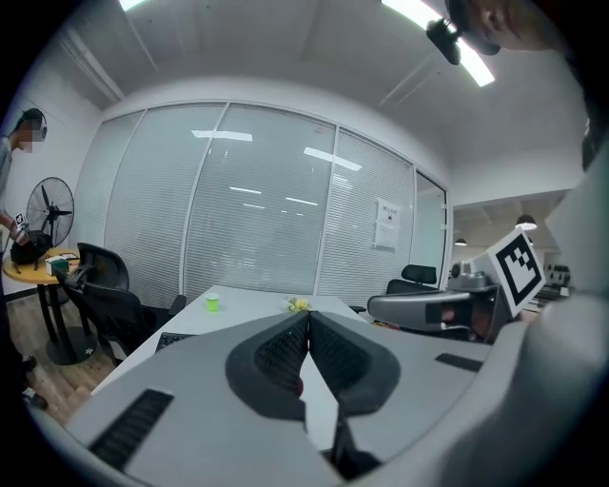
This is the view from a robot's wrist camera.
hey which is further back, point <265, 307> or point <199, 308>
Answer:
point <265, 307>
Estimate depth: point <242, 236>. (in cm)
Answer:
98.8 cm
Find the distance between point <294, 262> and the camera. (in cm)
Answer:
107.8 cm
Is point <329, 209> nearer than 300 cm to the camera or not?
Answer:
yes
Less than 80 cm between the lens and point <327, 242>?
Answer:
no
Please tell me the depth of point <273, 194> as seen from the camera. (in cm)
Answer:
102.5 cm
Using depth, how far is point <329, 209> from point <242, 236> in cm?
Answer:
70.2 cm
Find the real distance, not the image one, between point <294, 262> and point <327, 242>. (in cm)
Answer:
31.1 cm
